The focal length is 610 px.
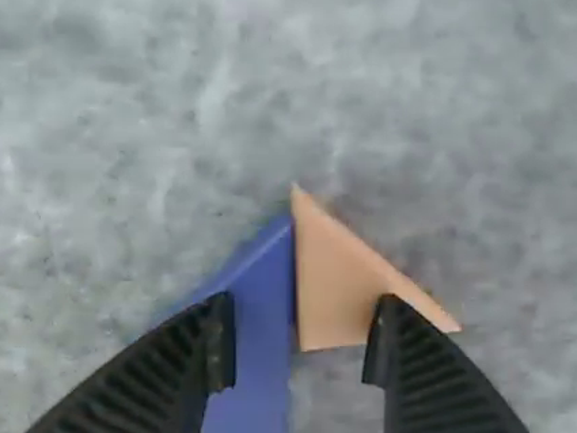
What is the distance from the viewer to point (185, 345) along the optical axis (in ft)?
0.36

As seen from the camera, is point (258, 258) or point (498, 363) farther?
point (498, 363)

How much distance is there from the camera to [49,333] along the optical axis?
130 mm

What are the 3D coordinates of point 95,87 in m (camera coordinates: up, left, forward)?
(0.024, 0.036, 0.113)

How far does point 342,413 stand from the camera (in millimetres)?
144

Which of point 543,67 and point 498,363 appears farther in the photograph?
point 498,363

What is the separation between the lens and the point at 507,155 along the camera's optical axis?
0.12 m

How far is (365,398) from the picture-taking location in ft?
0.47

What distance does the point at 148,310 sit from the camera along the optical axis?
130mm

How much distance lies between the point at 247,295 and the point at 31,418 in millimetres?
58

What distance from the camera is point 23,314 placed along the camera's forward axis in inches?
5.04

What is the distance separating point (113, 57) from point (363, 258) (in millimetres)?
61

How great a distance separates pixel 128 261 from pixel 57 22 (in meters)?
0.05

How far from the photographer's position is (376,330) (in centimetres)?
11.7

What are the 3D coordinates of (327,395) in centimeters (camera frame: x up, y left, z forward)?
(-4.1, -0.9, 14.2)

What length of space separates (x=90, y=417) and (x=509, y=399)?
10.0 centimetres

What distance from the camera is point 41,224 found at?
122 millimetres

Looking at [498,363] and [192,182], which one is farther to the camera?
[498,363]

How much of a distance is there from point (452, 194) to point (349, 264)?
0.03m

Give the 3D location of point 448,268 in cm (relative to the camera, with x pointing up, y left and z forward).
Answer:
(-1.1, -3.5, 13.3)

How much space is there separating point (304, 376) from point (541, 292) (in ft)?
0.18
